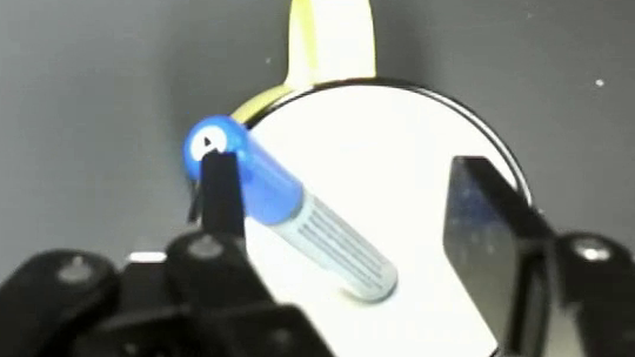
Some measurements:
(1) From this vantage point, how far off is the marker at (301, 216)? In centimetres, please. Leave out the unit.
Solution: 22.3
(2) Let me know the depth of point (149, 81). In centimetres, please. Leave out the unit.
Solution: 31.0
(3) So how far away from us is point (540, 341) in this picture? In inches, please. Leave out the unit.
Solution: 5.3
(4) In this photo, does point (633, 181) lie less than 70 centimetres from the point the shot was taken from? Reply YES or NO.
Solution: YES
